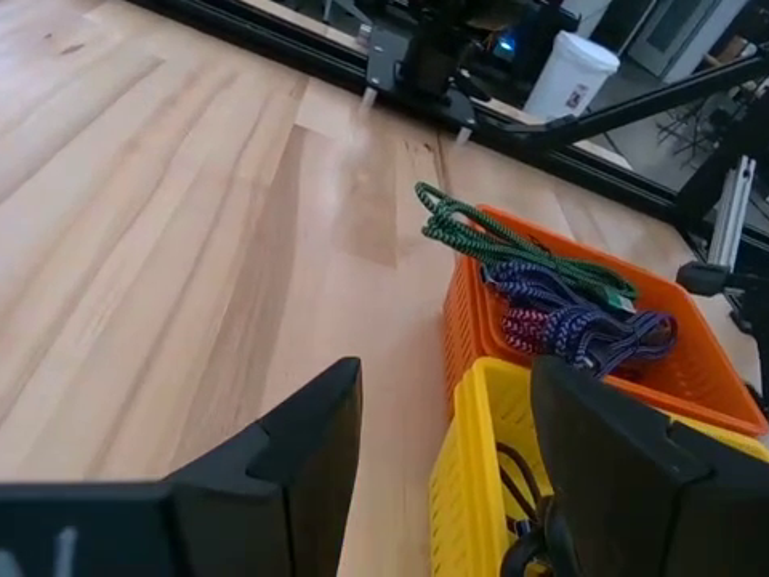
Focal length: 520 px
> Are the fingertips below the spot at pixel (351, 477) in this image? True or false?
False.
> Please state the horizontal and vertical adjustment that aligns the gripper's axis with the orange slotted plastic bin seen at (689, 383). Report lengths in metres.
You'd move 0.150m right and 0.091m down.
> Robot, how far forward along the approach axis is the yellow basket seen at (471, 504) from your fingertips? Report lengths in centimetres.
4.1cm more.
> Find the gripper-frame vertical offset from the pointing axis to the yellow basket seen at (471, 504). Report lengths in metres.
Move the gripper 0.069m down.
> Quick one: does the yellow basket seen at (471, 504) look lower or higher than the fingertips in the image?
The yellow basket seen at (471, 504) is lower in the image.
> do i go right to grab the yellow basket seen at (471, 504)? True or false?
true
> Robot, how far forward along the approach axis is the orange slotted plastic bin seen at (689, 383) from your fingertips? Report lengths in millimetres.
159mm from the fingertips.
